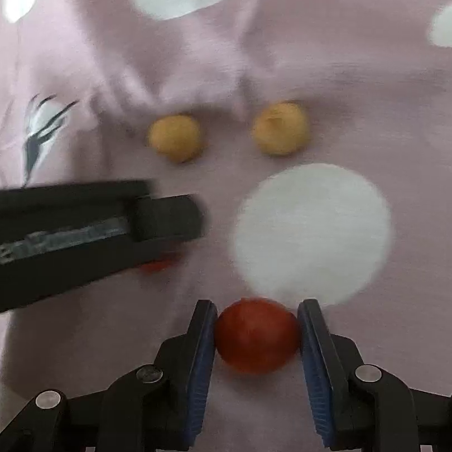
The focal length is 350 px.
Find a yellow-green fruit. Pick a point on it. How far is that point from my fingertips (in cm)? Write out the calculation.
Where the fingertips would meet: pixel (260, 315), depth ≈ 12.9 cm
Yellow-green fruit: pixel (282, 126), depth ≈ 15.4 cm
Ahead = object depth - fingertip depth = 15.4 - 12.9 = 2.5 cm
Right of the fingertips ≈ 1.0 cm
Down from the fingertips ≈ -8.0 cm
Distance = sqrt(ahead^2 + right^2 + down^2) = sqrt(2.5^2 + 1.0^2 + (-8.0)^2) = 8.4 cm
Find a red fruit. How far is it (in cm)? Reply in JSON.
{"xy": [257, 333], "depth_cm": 10.6}
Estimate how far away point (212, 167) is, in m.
0.179
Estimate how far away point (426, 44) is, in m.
0.175
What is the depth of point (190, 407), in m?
0.073
